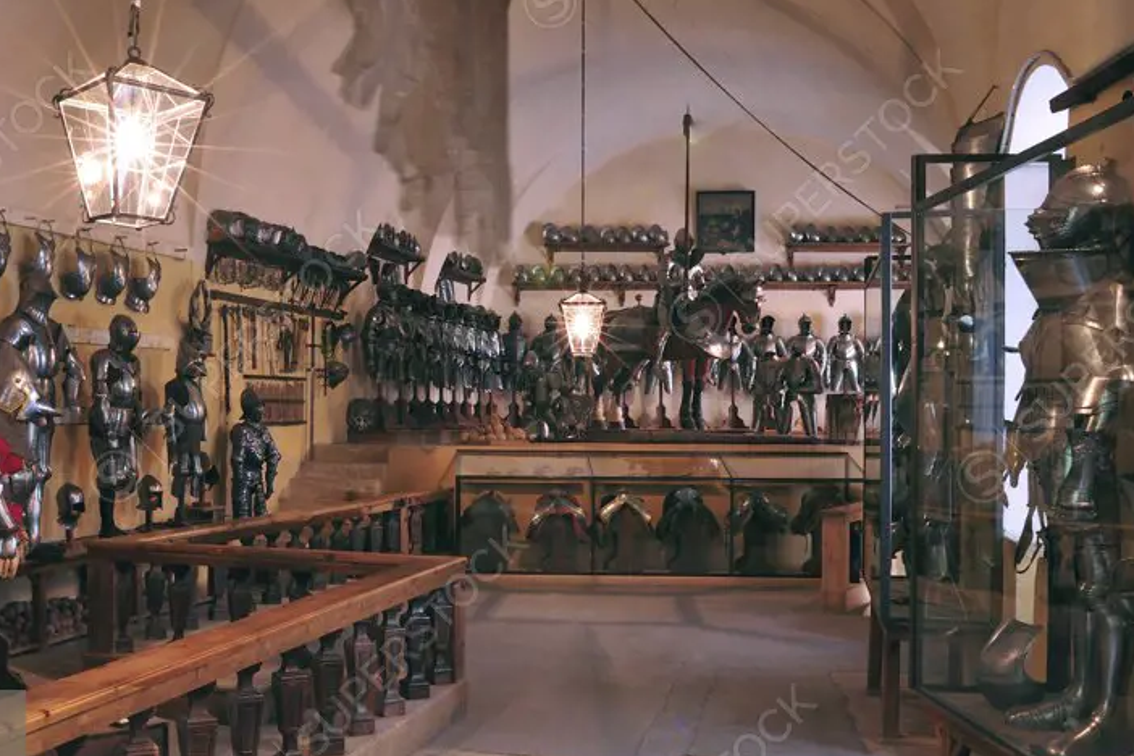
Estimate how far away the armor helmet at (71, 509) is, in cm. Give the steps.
Endpoints: (68, 481), (73, 531)
Actual size ~ 27.2 cm
Size in the image = sqrt((73 - 68)**2 + (531 - 481)**2) = 50 px
Focal length ~ 1320 px
Depth = focal length * actual size / size in the image = 1320 * 27.2 / 50 = 718.1 cm
